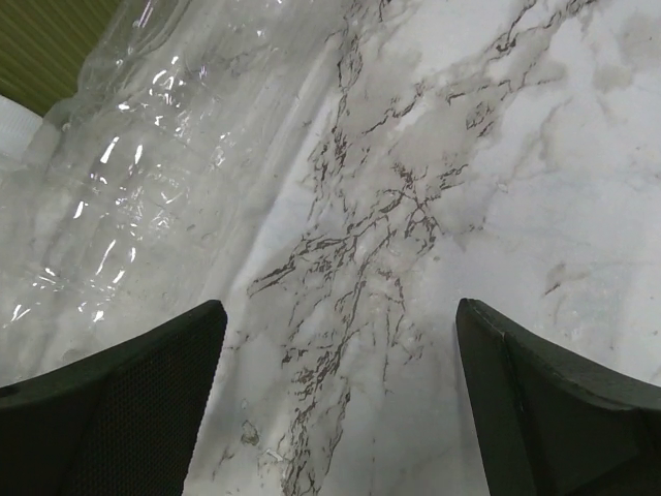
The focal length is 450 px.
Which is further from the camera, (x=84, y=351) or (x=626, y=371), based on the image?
(x=84, y=351)

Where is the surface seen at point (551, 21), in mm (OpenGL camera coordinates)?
(96, 99, -189)

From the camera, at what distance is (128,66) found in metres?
0.207

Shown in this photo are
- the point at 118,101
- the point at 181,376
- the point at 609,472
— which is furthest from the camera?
the point at 118,101

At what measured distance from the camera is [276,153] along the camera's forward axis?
0.621 ft

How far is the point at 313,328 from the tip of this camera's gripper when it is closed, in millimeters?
24

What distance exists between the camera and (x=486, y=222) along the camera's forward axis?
6.69 inches

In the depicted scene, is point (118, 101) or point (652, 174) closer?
point (652, 174)

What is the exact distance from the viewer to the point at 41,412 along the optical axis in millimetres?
67

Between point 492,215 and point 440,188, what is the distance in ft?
0.074

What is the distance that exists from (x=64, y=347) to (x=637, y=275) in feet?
0.721

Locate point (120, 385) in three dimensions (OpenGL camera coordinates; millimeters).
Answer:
(-39, -26, -87)

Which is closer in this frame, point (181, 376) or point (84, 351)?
point (181, 376)

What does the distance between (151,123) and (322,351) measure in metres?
0.124

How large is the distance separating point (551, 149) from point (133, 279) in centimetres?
17.5

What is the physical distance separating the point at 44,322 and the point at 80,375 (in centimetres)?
11.6

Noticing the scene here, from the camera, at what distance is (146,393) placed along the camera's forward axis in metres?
0.097

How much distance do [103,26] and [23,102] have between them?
44 mm

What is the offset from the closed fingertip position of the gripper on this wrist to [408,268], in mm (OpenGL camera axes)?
(27, 13, -20)

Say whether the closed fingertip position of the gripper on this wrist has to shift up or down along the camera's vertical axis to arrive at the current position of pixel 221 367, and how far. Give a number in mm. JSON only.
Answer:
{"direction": "down", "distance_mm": 24}

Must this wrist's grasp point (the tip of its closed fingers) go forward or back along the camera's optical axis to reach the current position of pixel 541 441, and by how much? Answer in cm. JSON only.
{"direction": "back", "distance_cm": 6.7}

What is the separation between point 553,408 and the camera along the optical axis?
0.255ft

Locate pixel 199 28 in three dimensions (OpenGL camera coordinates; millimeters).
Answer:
(-60, 101, -211)

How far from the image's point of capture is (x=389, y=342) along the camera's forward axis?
16.3cm

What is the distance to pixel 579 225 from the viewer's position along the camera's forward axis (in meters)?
0.165

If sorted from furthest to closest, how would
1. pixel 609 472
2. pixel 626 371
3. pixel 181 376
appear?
1. pixel 626 371
2. pixel 181 376
3. pixel 609 472

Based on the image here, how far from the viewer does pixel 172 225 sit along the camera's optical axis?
7.36 inches
